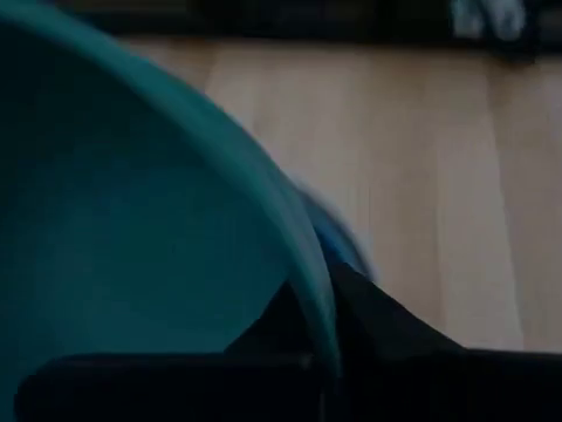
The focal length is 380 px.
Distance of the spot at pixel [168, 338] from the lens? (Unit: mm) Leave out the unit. 126
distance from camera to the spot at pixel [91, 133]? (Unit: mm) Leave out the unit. 114
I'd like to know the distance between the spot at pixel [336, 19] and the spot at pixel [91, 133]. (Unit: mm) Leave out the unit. 262
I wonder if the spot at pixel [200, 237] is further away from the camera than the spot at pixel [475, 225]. nope
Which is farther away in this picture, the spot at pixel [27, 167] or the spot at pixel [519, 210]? spot at pixel [519, 210]
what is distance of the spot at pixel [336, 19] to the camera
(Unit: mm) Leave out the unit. 314
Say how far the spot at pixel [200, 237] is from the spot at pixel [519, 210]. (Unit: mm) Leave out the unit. 216
